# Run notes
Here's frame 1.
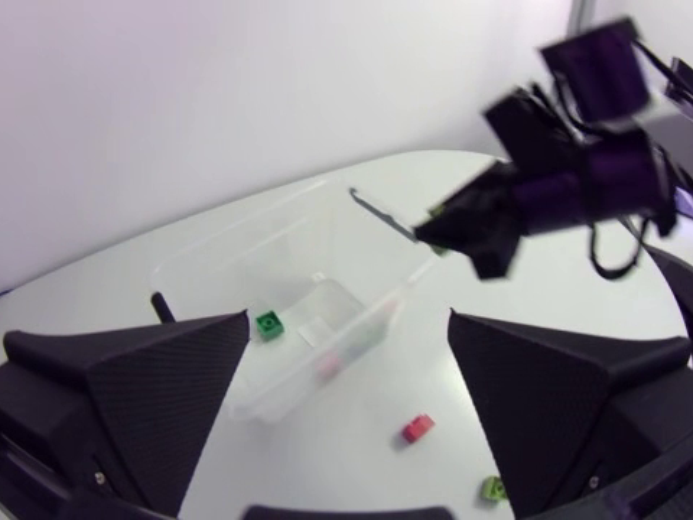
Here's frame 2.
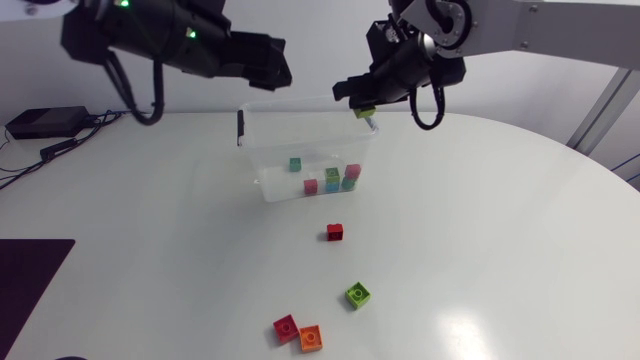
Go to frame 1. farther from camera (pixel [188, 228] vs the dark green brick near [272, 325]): Pixel [188, 228]
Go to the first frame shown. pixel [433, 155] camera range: 82 centimeters
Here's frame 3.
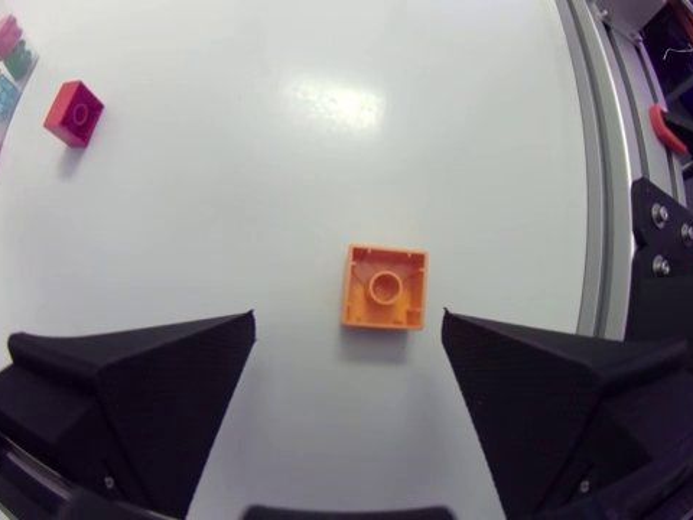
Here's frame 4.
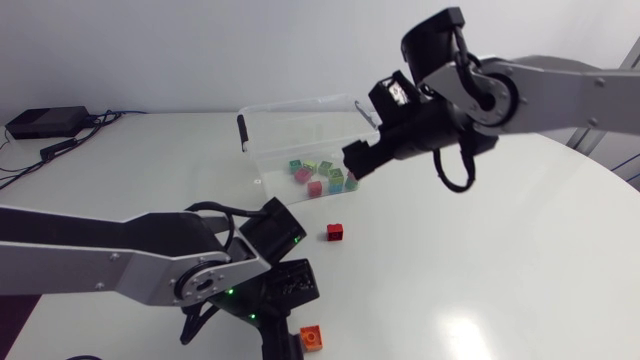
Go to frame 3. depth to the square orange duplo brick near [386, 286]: 13 centimeters
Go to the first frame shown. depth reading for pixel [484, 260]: 18 centimeters
